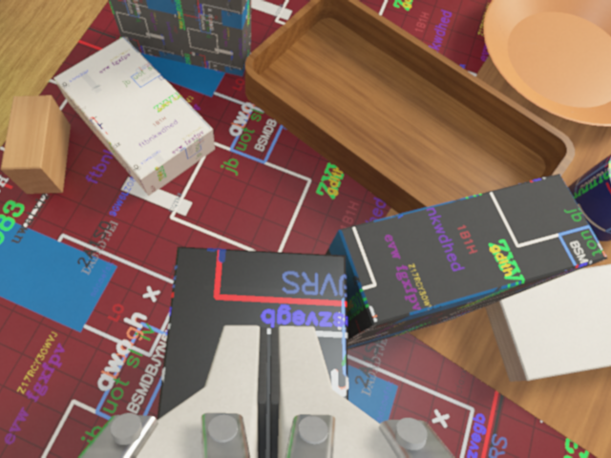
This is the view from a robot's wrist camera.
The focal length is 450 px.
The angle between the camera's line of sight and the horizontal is 68 degrees.
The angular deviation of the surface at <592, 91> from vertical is 90 degrees.
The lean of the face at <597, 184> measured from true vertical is 1 degree.
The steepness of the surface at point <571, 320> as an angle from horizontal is 0 degrees.
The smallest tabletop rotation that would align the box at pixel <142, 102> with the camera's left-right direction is 47 degrees.
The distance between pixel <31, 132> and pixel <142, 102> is 2.7 inches.
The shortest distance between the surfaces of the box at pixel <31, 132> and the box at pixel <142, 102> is 0.4 inches.
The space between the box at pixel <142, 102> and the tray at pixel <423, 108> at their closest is 1.7 inches.
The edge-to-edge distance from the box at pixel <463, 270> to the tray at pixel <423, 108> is 0.7 inches.
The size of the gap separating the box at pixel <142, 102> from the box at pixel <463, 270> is 4.6 inches.
